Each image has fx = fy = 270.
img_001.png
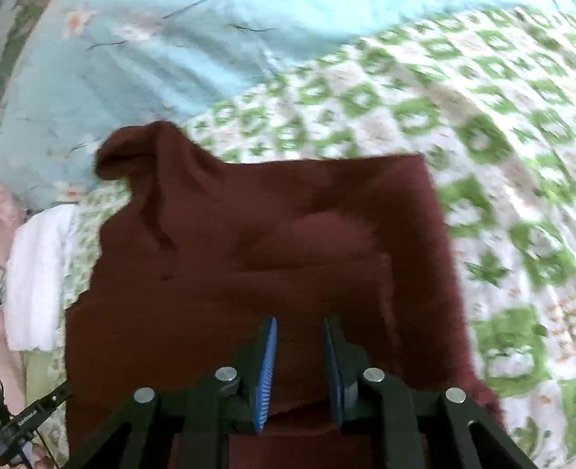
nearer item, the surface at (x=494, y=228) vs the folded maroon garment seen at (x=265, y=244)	the surface at (x=494, y=228)
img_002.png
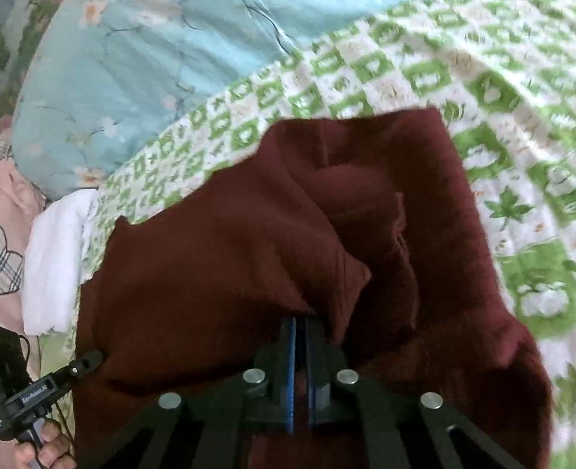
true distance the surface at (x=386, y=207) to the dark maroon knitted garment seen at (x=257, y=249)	7 cm
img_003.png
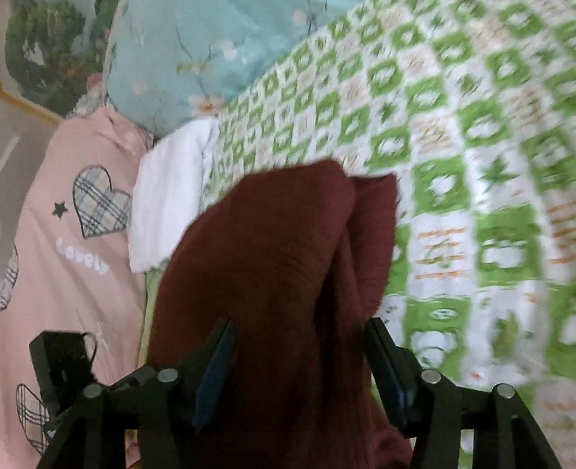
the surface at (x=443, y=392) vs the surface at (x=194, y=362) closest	the surface at (x=443, y=392)
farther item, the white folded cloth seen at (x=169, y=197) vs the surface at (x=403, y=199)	the white folded cloth seen at (x=169, y=197)
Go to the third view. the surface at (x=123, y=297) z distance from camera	55 cm
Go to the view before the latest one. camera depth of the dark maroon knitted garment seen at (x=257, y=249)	15 cm
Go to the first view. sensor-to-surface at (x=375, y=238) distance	16 cm
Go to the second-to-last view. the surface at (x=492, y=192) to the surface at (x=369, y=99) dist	14 cm
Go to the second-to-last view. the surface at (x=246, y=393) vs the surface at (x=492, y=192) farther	the surface at (x=492, y=192)
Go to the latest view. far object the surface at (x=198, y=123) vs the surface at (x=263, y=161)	the surface at (x=198, y=123)
